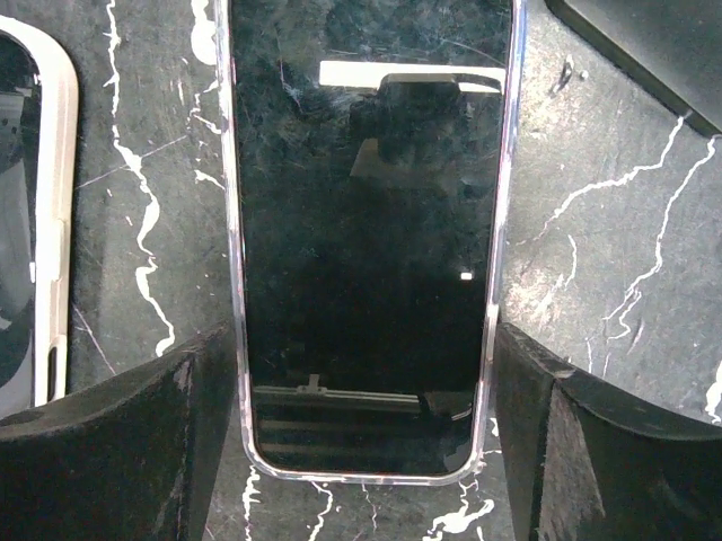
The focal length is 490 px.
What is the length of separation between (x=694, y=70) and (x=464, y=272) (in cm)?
7.8

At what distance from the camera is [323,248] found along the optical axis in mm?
137

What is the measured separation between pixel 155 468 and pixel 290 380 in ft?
0.19

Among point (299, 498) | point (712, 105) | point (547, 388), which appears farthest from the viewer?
point (299, 498)

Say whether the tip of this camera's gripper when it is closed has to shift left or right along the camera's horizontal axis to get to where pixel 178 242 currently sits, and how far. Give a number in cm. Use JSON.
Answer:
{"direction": "left", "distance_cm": 5.5}

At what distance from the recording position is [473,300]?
137 mm

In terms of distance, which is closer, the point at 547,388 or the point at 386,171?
the point at 547,388

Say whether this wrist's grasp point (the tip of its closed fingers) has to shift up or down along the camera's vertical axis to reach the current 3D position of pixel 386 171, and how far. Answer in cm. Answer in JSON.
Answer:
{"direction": "up", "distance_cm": 4.5}

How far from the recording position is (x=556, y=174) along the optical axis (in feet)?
0.45

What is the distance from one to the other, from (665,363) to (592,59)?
0.10m

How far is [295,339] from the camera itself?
0.14 metres

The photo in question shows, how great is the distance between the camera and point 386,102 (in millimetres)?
126

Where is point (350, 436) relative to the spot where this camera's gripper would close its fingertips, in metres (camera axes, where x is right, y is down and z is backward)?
(-0.005, 0.033, -0.003)

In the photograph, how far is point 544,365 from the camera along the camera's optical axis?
10.1 centimetres

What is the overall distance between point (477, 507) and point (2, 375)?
15.9 centimetres

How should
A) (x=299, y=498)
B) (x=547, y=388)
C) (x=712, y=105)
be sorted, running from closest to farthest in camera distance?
(x=547, y=388) < (x=712, y=105) < (x=299, y=498)

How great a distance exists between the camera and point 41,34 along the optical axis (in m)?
0.13

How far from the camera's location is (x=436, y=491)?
169 millimetres

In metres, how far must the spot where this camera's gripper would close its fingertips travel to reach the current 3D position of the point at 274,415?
0.04

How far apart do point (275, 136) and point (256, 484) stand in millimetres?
118

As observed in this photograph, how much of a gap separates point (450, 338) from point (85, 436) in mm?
95

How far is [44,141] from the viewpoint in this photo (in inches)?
5.23

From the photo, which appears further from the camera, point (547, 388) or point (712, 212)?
point (712, 212)

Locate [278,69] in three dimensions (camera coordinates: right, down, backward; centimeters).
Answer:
(-2.1, -5.1, -12.6)

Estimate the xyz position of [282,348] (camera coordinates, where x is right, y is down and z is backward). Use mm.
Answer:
(-23, 23, -145)

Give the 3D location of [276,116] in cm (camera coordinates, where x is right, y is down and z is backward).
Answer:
(-2.2, -4.0, -12.9)

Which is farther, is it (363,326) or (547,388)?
(363,326)
